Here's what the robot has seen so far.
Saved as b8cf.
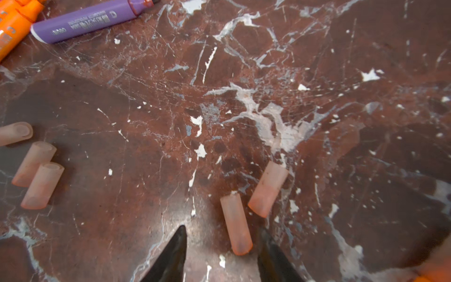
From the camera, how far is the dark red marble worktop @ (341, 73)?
12.4 centimeters.

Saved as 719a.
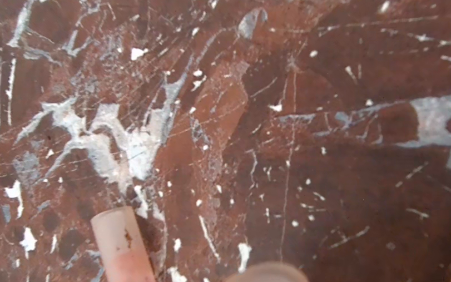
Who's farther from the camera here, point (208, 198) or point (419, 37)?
Point (208, 198).

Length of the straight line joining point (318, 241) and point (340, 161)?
2.5 centimeters.

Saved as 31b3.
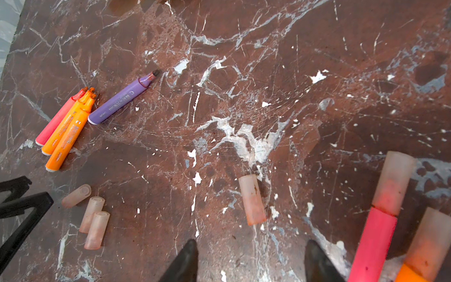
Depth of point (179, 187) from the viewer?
23.0 centimeters.

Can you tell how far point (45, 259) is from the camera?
32.9 centimeters.

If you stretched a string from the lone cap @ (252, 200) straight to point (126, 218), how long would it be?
16.0 centimeters.

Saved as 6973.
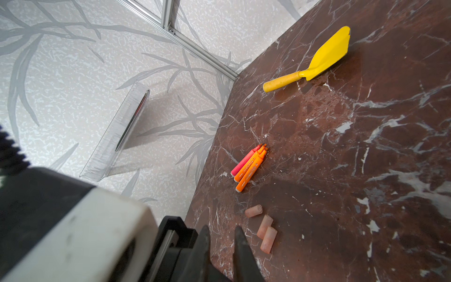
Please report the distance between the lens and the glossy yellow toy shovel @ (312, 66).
33.0 centimeters.

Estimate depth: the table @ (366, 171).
19.0 centimeters.

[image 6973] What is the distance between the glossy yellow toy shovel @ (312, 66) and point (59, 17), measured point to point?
88.0 centimeters.

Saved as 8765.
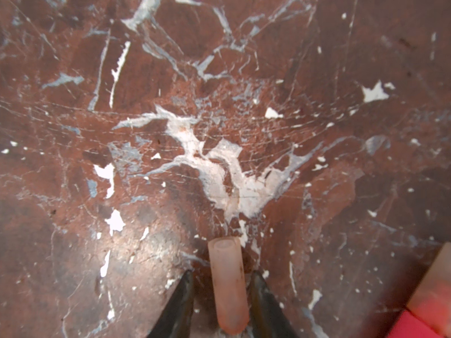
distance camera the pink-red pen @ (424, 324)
8.8 centimeters.

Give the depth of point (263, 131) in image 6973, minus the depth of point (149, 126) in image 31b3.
14.3 centimeters.

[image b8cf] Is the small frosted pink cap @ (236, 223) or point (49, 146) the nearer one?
The small frosted pink cap @ (236, 223).

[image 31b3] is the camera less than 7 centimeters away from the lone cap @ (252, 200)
No.

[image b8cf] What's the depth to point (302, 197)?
12.1 centimeters.

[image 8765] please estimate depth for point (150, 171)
9.6 centimeters.

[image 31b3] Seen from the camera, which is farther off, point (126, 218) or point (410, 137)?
Point (126, 218).

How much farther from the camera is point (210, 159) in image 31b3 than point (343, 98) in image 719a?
9.7 centimeters.

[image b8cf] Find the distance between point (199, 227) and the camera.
12.8 centimeters.

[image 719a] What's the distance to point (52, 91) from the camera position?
18.5 centimeters.

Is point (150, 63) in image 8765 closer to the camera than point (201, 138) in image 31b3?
Yes.

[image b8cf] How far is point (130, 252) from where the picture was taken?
13.3 centimeters.

